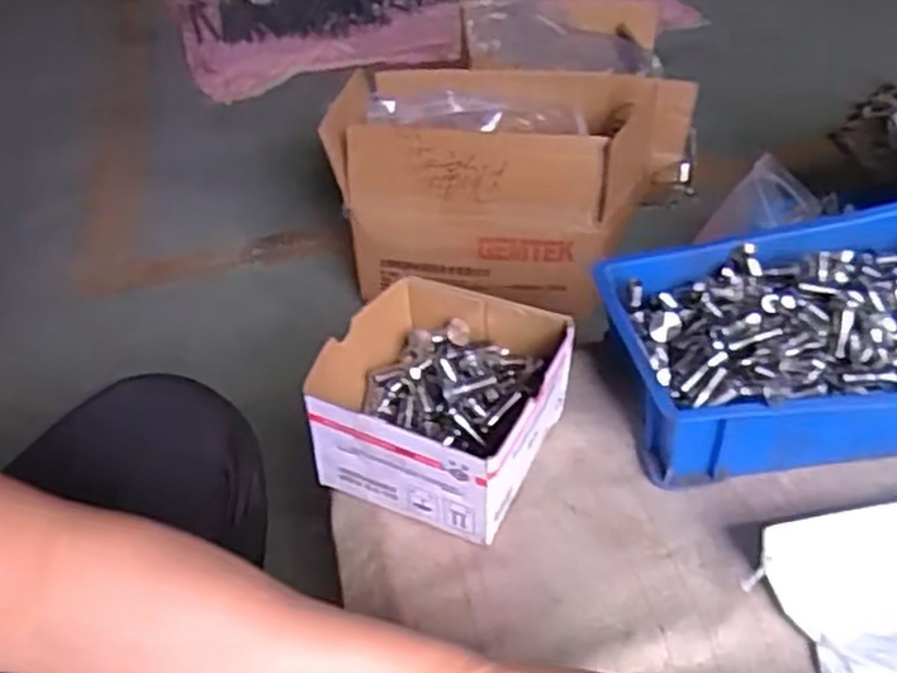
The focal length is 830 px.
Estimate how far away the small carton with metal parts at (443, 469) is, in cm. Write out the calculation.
Edges: (319, 352), (546, 438)
True span ≈ 16.5 cm
Span in pixels = √((546 − 319)² + (438 − 352)²) = 243 px
Distance from the camera = focal length × true span / span in pixels = 830 × 16.5 / 243 = 56.4 cm
